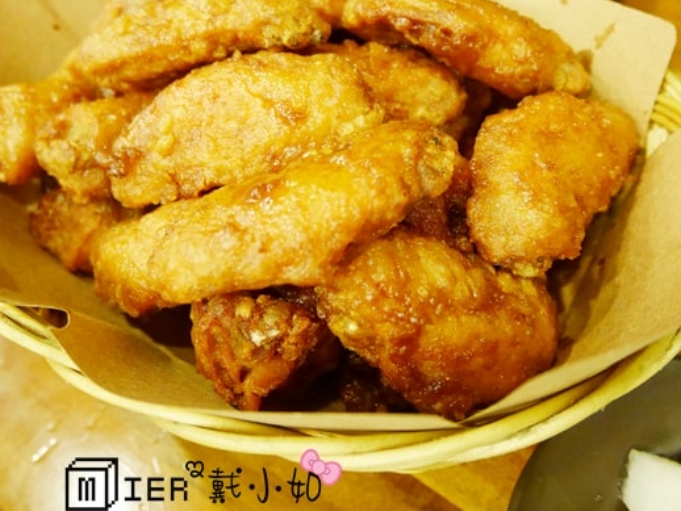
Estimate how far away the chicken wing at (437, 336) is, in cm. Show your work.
Endpoints: (322, 286), (542, 370)
Physical size ≈ 6.6 cm
Apparent size = √((542 - 322)² + (370 - 286)²) = 235 px
Focal length ≈ 610 px
Distance = focal length × physical size / apparent size = 610 × 6.6 / 235 = 17.1 cm
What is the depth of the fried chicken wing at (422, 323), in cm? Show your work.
Endpoints: (368, 245), (520, 385)
Physical size ≈ 5.8 cm
Apparent size = √((520 - 368)² + (385 - 245)²) = 207 px
Distance = focal length × physical size / apparent size = 610 × 5.8 / 207 = 17.1 cm
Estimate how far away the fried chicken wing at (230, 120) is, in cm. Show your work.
Endpoints: (109, 178), (369, 88)
Physical size ≈ 9.0 cm
Apparent size = √((369 - 109)² + (178 - 88)²) = 275 px
Distance = focal length × physical size / apparent size = 610 × 9.0 / 275 = 20.0 cm
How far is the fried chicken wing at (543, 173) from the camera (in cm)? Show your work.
Endpoints: (543, 93), (543, 273)
Physical size ≈ 6.2 cm
Apparent size = 273 - 93 = 180 px
Distance = focal length × physical size / apparent size = 610 × 6.2 / 180 = 21.0 cm
